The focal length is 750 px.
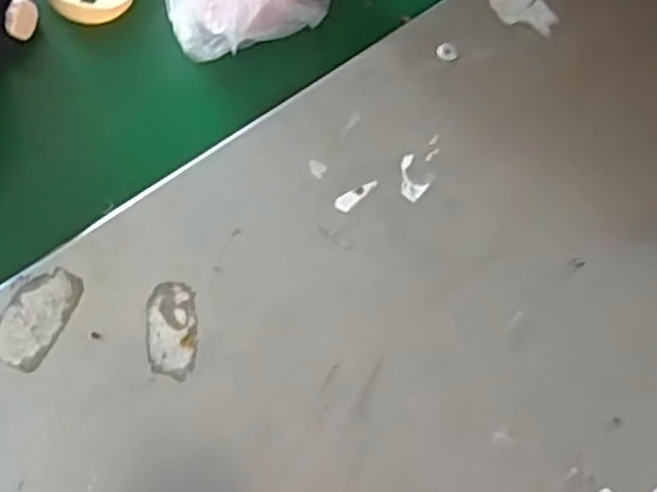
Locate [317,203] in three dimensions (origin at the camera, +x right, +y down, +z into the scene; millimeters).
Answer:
(-8, -20, 368)

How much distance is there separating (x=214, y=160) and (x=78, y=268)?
0.08m

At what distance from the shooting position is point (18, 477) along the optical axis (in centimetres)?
29.7

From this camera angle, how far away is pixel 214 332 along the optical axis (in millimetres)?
336

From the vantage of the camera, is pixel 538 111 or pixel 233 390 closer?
pixel 233 390

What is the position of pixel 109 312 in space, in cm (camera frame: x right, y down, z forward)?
(-9.9, 3.0, 32.8)

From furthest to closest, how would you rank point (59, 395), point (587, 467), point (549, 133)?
point (549, 133), point (587, 467), point (59, 395)

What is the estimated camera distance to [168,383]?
0.33 m

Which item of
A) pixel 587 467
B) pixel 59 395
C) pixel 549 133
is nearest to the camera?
pixel 59 395

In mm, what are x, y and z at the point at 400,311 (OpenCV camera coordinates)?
(30, 30, 361)

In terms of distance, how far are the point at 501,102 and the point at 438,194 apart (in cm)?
6.1

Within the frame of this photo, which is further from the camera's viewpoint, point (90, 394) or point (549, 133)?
point (549, 133)

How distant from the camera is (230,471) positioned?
321 millimetres

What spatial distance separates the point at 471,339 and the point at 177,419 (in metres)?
0.14

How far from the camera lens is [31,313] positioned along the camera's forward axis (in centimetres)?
31.9

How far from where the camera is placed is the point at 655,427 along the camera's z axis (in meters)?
0.37

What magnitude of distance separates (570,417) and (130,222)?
0.710 feet

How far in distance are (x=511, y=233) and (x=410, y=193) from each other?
5.1cm

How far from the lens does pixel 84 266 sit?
331 millimetres

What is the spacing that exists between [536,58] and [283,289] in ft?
0.60

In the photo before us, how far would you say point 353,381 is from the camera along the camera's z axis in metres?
0.35

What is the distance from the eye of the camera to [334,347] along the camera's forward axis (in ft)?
1.14

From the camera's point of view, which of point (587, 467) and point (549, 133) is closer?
point (587, 467)
